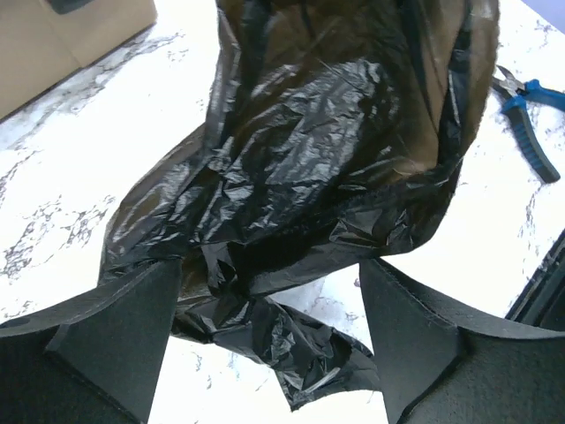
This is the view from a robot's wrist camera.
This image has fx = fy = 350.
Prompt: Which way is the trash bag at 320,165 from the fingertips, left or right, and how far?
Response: right: 1.8 centimetres

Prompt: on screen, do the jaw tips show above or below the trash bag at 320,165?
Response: below

